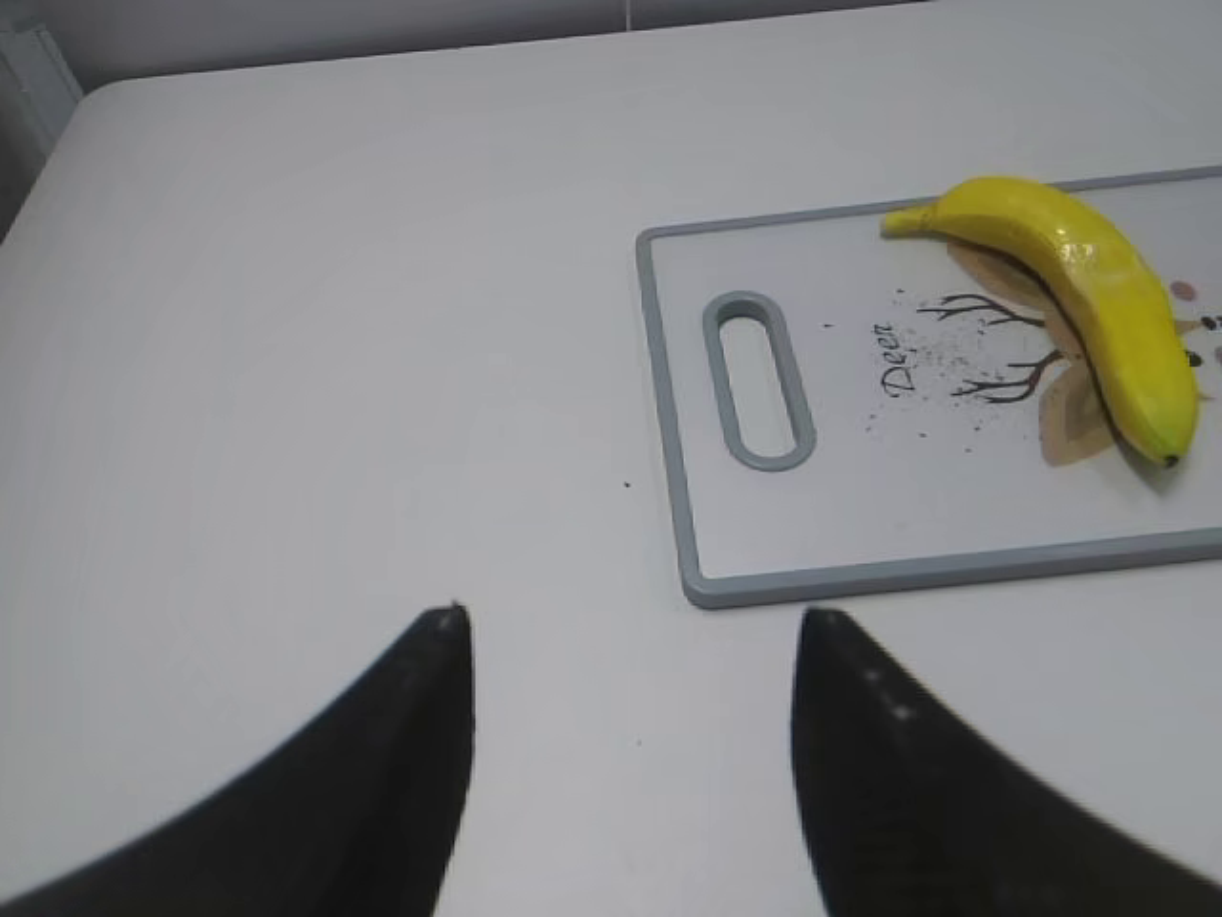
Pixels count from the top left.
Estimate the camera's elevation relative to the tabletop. 13.2 in
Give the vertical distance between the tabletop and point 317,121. 0.0 in
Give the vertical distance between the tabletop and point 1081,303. 1.0 in
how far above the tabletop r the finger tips 8.7 in
